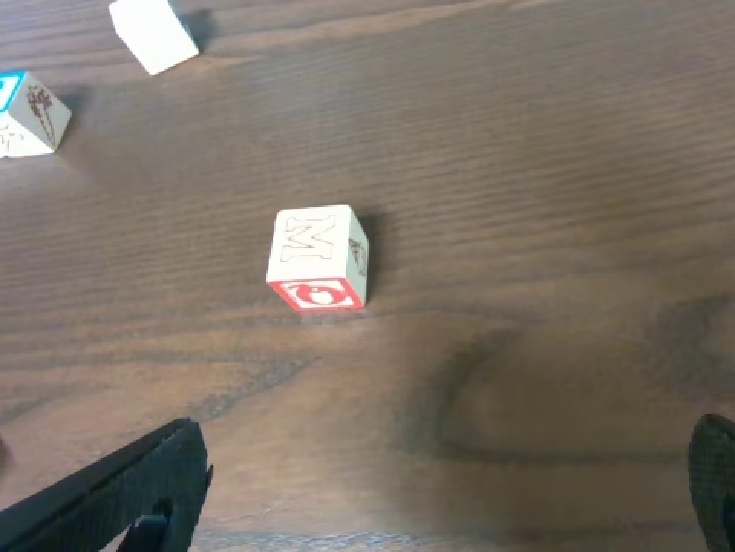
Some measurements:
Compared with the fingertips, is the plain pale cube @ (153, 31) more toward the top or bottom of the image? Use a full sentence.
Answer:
The plain pale cube @ (153, 31) is nearer the top of the image than the fingertips.
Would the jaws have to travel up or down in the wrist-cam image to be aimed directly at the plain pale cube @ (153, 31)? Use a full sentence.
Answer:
As shown by the wrist cam, the gripper reaches the plain pale cube @ (153, 31) in aim by moving up.
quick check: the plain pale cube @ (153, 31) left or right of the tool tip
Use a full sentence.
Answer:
With the gripper as reference, the plain pale cube @ (153, 31) sits to the left.
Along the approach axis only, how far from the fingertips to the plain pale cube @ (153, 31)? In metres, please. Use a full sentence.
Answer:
Only counting the approach direction, the plain pale cube @ (153, 31) is forward of the fingertip plane by 0.227 meters.
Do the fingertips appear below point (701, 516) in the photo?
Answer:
No.
